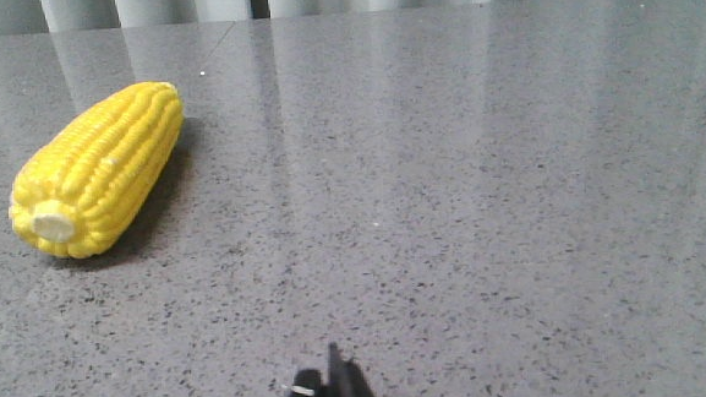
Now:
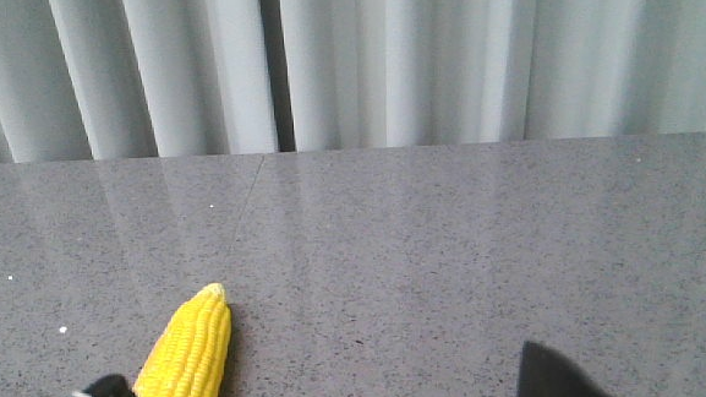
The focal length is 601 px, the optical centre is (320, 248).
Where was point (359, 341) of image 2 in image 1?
[331, 137]
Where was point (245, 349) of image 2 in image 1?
[200, 148]
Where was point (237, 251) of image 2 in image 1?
[199, 84]
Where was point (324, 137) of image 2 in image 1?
[302, 7]
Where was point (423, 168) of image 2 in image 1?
[409, 21]
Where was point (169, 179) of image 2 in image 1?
[129, 40]
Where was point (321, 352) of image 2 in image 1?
[287, 146]
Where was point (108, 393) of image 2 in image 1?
on the gripper
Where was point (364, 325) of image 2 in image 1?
[337, 126]
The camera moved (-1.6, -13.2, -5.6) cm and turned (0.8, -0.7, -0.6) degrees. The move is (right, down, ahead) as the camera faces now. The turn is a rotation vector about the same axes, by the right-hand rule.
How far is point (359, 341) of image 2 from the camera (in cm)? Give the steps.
In image 1: (331, 137)
Lens distortion: small
Corrected for the turn = (331, 137) rotated by (-0.8, 0.7, 0.6) degrees = (339, 146)
Shift in y = 146 − 341 = -195 px
Pixels from centre = 146 − 248 = -102 px
Depth = (focal length × move down − pixels from centre × move ahead) ÷ shift = (601 × (-13.2) − (-102) × (-5.6)) ÷ (-195) = (-7933.2 − 571.2) ÷ (-195) = -8504.4 ÷ (-195) = 43.6 cm
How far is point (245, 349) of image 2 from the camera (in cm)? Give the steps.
In image 1: (200, 148)
Lens distortion: small
Corrected for the turn = (200, 148) rotated by (-0.8, 0.7, 0.6) degrees = (209, 156)
Shift in y = 156 − 349 = -193 px
Pixels from centre = 156 − 248 = -92 px
Depth = (focal length × move down − pixels from centre × move ahead) ÷ shift = (601 × (-13.2) − (-92) × (-5.6)) ÷ (-193) = (-7933.2 − 515.2) ÷ (-193) = -8448.4 ÷ (-193) = 43.8 cm
